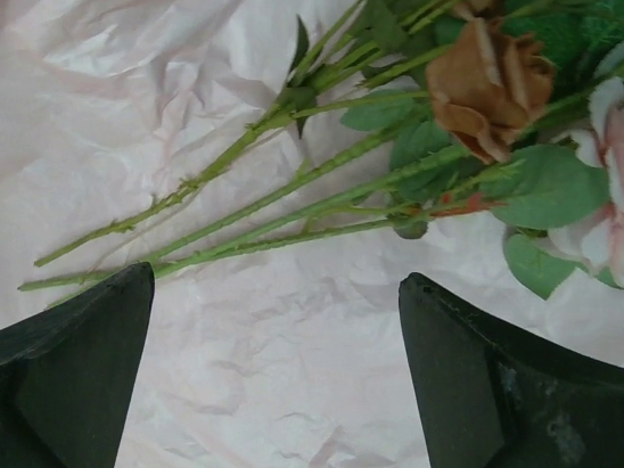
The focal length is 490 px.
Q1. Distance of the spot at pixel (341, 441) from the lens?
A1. approx. 297 millimetres

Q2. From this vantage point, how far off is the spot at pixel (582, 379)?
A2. approx. 70 millimetres

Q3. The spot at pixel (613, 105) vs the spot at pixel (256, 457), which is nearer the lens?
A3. the spot at pixel (613, 105)

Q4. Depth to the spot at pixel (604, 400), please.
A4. approx. 57 millimetres

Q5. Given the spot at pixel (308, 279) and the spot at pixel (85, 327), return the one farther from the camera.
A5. the spot at pixel (308, 279)

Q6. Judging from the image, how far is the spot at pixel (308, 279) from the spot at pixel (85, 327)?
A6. approx. 191 millimetres

